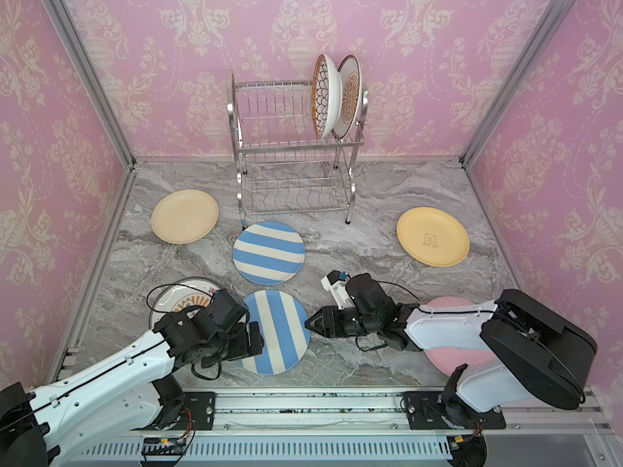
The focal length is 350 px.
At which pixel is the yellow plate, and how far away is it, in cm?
(431, 236), 103.2 cm
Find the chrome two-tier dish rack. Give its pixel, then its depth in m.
(282, 165), 1.219 m
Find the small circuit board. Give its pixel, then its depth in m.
(152, 446), 0.747 m
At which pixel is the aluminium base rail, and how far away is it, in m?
(316, 428), 0.738 m
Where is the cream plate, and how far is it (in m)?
(179, 218), 1.071 m
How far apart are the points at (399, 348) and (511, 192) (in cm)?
67.7
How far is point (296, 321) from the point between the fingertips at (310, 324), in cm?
3.5
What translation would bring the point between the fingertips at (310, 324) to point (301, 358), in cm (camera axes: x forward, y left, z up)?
-4.2, 2.6, -6.2
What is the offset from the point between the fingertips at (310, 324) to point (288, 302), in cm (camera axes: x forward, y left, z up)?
5.3, 5.2, 3.7
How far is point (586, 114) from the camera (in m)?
0.789
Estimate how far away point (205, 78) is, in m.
1.033
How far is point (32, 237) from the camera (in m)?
0.801
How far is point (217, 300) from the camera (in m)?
0.642
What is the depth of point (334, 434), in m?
0.736
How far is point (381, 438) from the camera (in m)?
0.733
